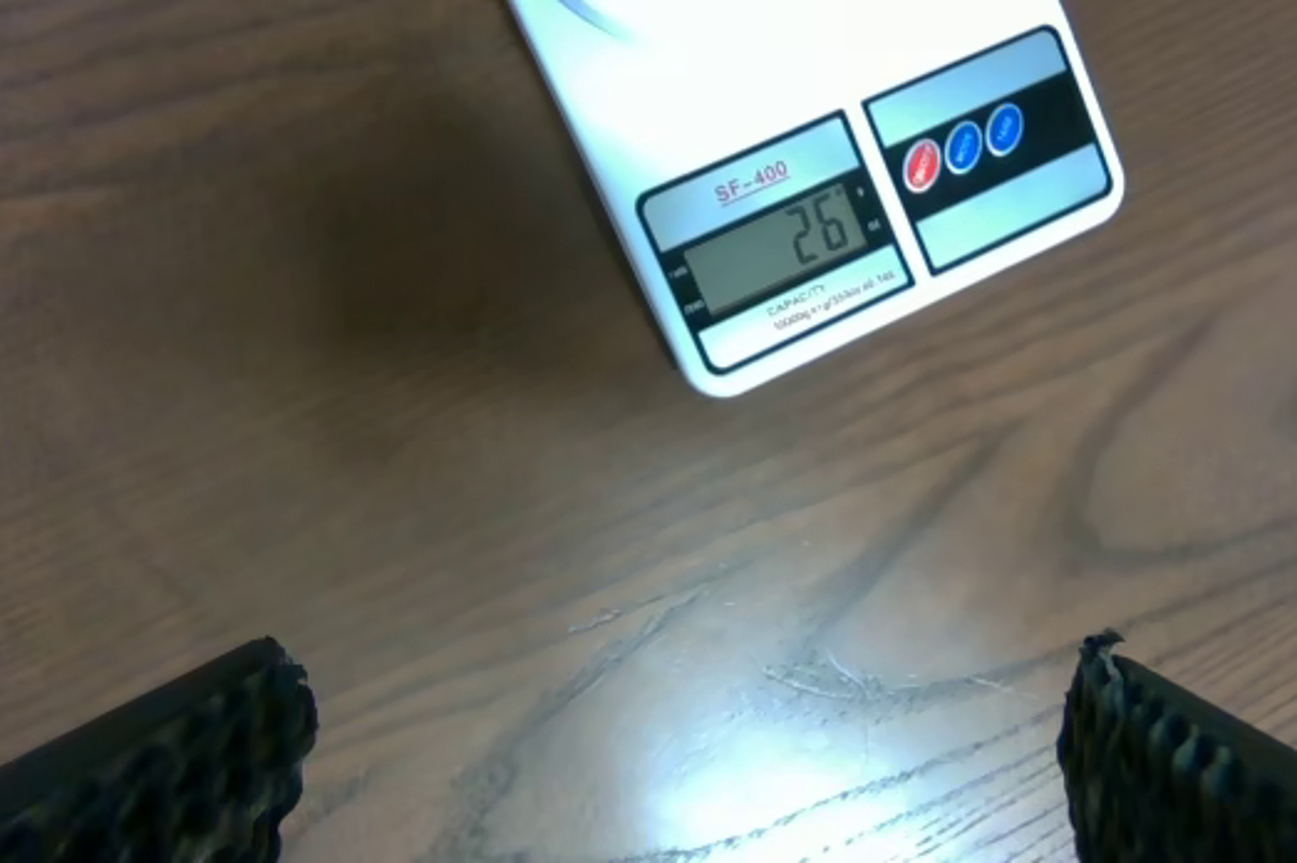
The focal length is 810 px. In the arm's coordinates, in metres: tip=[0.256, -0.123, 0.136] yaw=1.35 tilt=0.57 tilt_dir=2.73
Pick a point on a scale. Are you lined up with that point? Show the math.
Scale: pixel (839, 122)
Where the gripper would land: (631, 580)
Gap right in the picture ≈ 0.056 m
Gap up in the picture ≈ 0.133 m
Picture right, in the arm's axes = (cos(yaw), sin(yaw)) = (cos(1.35), sin(1.35)) = (0.219, 0.976)
Picture up, in the arm's axes = (-sin(yaw), cos(yaw)) = (-0.976, 0.219)
Move = gap right * picture right + gap up * picture up = 0.056 * (0.219, 0.976) + 0.133 * (-0.976, 0.219) = (-0.118, 0.084) m
New position = tip + move = (0.256, -0.123) + (-0.118, 0.084) = (0.138, -0.039) m
Length of the move = sqrt((-0.118)^2 + 0.084^2) = 0.145 m
Lined up (within 0.02 m)? 0.145 >= 0.02, so no
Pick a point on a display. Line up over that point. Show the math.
Display: pixel (799, 239)
Where the gripper would land: (631, 580)
Gap right in the picture ≈ 0.045 m
Gap up in the picture ≈ 0.099 m
Picture right, in the arm's axes = (cos(yaw), sin(yaw)) = (cos(1.35), sin(1.35)) = (0.219, 0.976)
Picture up, in the arm's axes = (-sin(yaw), cos(yaw)) = (-0.976, 0.219)
Move = gap right * picture right + gap up * picture up = 0.045 * (0.219, 0.976) + 0.099 * (-0.976, 0.219) = (-0.087, 0.066) m
New position = tip + move = (0.256, -0.123) + (-0.087, 0.066) = (0.169, -0.057) m
Length of the move = sqrt((-0.087)^2 + 0.066^2) = 0.109 m
Lined up before the move (within 0.02 m)? 0.109 >= 0.02, so no
